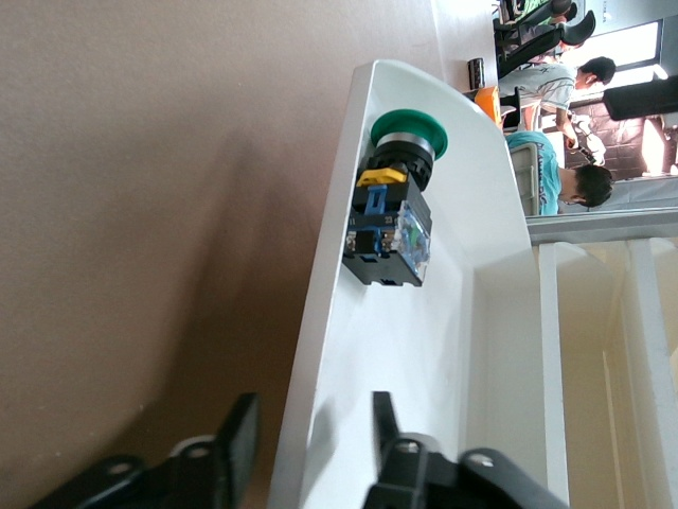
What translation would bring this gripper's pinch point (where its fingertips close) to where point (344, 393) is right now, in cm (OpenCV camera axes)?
(1.1, -0.2, 2.0)

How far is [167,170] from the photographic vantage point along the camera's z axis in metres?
0.190

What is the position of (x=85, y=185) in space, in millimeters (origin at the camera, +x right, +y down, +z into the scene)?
(-99, -28, 156)

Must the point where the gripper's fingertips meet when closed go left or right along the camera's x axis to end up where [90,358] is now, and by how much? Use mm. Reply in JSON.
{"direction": "left", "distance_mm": 86}

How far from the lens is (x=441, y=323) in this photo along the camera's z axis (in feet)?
0.911

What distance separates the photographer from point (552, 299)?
32.4 cm

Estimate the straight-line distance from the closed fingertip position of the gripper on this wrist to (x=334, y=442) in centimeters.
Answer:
2.1

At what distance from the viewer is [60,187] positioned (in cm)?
14.8

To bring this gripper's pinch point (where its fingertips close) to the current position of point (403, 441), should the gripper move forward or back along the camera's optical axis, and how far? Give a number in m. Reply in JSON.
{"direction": "back", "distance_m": 0.047}

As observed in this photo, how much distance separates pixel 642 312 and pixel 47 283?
1.191ft

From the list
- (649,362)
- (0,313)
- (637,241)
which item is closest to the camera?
(0,313)

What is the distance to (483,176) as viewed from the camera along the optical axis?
0.258 metres

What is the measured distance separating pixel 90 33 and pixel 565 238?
35.1 centimetres

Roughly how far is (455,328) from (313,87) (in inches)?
8.17

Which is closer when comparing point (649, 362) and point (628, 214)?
point (649, 362)

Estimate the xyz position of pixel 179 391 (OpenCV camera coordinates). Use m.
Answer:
(-0.076, 0.062, 0.192)

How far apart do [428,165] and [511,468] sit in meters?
0.132

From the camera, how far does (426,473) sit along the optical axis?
0.348 feet

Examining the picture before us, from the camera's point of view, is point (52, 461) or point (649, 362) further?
point (649, 362)

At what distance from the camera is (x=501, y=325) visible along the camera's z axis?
13.33 inches

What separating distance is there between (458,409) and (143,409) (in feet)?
0.656

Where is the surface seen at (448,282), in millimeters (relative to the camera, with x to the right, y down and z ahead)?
(77, 17, 299)

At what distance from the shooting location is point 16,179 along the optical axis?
0.446ft

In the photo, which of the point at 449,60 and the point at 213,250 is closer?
the point at 213,250

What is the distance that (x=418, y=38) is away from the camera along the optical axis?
22.34 inches

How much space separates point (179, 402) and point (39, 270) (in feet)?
0.282

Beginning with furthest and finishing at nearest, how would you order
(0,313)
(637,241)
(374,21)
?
(374,21) → (637,241) → (0,313)
